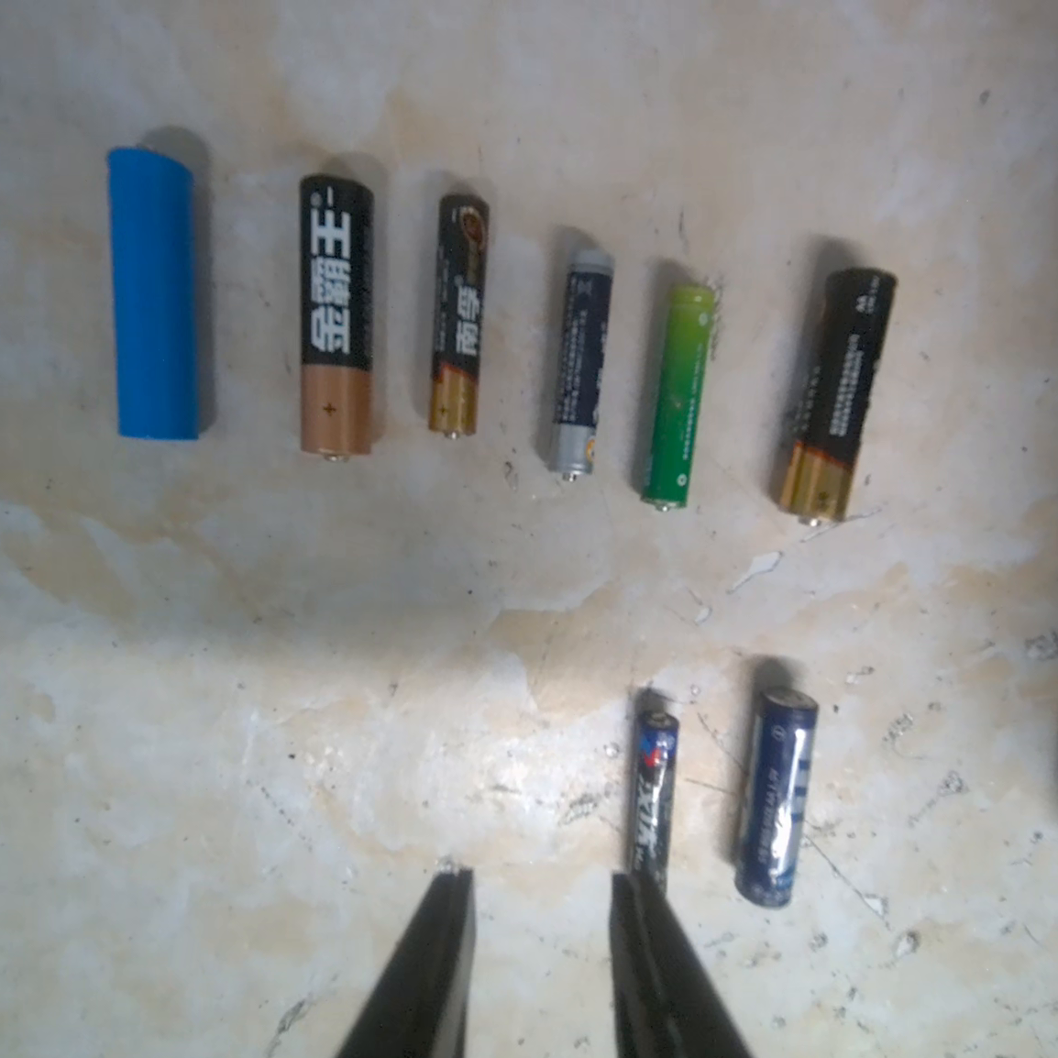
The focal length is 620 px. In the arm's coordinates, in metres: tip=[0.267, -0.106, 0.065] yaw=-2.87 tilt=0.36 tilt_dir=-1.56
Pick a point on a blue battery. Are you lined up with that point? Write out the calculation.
Blue battery: pixel (148, 181)
Going straight down, the gripper lands at: (539, 745)
Offset right in the picture ≈ -0.071 m
Offset up in the picture ≈ 0.111 m
Picture right, in the arm's axes = (cos(yaw), sin(yaw)) = (cos(-2.87), sin(-2.87)) = (-0.963, -0.268)
Picture up, in the arm's axes = (-sin(yaw), cos(yaw)) = (0.268, -0.963)
Move = offset right × picture right + offset up × picture up = -0.071 × (-0.963, -0.268) + 0.111 × (0.268, -0.963) = (0.098, -0.088) m
Target = tip + move = (0.267, -0.106) + (0.098, -0.088) = (0.365, -0.194) m
Distance to move = √(0.098² + (-0.088)²) = 0.132 m
Lined up (within 0.02 m)? 0.132 ≥ 0.02, so no
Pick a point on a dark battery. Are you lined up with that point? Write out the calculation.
Dark battery: pixel (461, 254)
Going straight down, the gripper lands at: (539, 745)
Offset right in the picture ≈ -0.015 m
Offset up in the picture ≈ 0.101 m
Picture right, in the arm's axes = (cos(yaw), sin(yaw)) = (cos(-2.87), sin(-2.87)) = (-0.963, -0.268)
Picture up, in the arm's axes = (-sin(yaw), cos(yaw)) = (0.268, -0.963)
Move = offset right × picture right + offset up × picture up = -0.015 × (-0.963, -0.268) + 0.101 × (0.268, -0.963) = (0.042, -0.093) m
Target = tip + move = (0.267, -0.106) + (0.042, -0.093) = (0.309, -0.199) m
Distance to move = √(0.042² + (-0.093)²) = 0.102 m
Lined up (within 0.02 m)? 0.102 ≥ 0.02, so no
